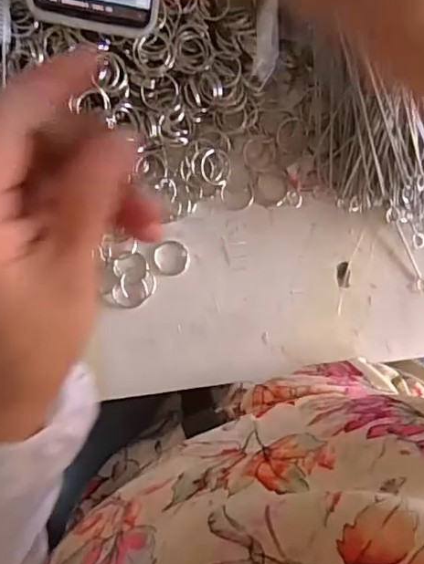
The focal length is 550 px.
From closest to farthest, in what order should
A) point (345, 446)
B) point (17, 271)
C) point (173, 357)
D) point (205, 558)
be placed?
point (17, 271) < point (205, 558) < point (345, 446) < point (173, 357)

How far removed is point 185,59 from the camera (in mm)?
365

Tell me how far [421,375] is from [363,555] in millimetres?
258

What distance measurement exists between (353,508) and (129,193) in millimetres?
141

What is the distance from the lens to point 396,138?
0.361 m

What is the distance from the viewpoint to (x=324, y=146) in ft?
1.243

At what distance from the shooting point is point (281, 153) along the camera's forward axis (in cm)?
39.5

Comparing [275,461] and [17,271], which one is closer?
[17,271]

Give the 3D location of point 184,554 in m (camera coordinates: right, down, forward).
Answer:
(-0.011, 0.107, 0.216)

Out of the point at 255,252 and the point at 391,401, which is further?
the point at 255,252

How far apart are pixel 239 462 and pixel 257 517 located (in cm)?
5.3

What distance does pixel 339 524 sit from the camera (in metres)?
0.200

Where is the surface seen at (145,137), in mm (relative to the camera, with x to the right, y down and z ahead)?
(-46, -100, 377)

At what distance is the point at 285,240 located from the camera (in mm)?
397

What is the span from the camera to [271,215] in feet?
1.309

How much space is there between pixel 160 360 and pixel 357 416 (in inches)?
6.40

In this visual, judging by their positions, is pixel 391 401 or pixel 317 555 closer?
pixel 317 555

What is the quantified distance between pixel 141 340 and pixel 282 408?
120 millimetres

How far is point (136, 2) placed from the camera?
0.339 m

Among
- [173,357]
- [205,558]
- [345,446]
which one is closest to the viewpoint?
[205,558]

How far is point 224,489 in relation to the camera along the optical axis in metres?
0.242

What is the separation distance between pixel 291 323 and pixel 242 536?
20.1 centimetres

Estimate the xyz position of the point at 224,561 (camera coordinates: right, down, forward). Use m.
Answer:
(0.005, 0.108, 0.212)
